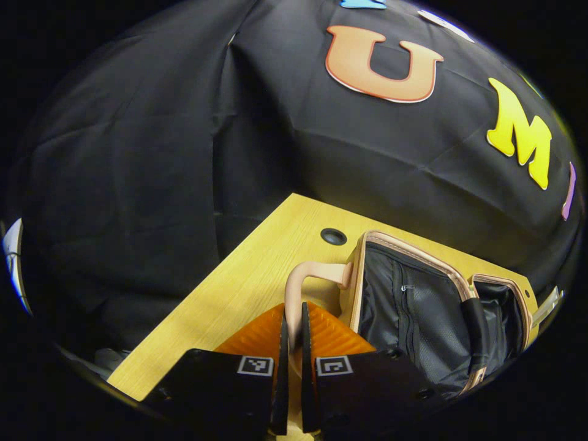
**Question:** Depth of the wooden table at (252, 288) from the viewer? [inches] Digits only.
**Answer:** 8.2

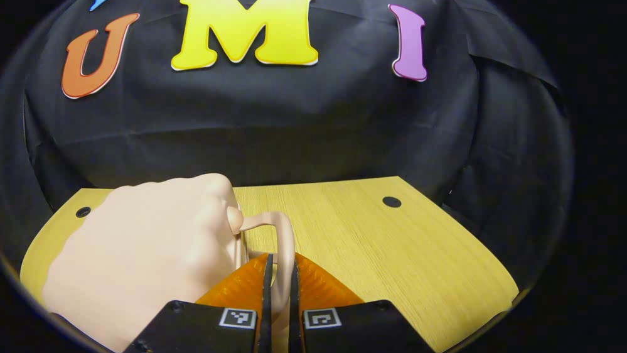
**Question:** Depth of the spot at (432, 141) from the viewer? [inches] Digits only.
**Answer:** 22.4

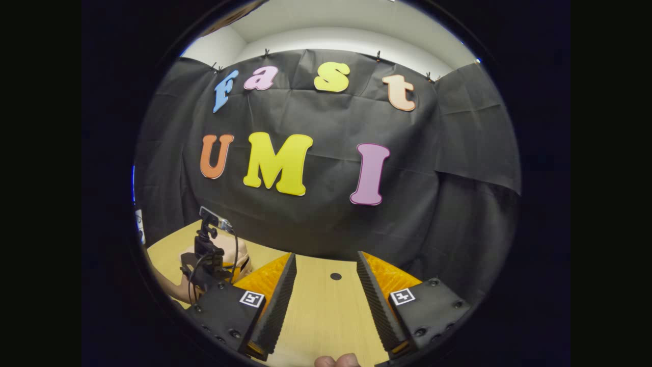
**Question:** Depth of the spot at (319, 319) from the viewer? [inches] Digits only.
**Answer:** 17.5

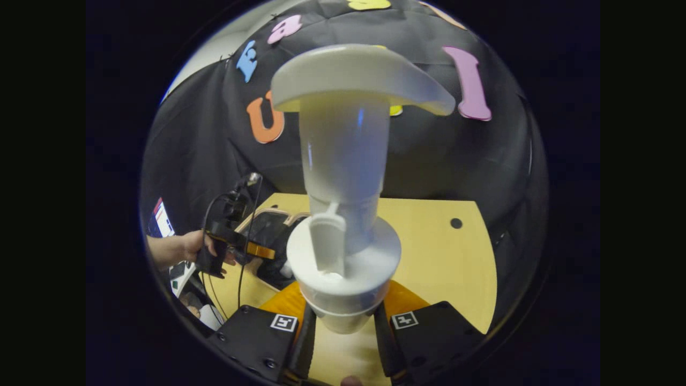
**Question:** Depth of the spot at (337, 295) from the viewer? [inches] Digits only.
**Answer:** 2.4

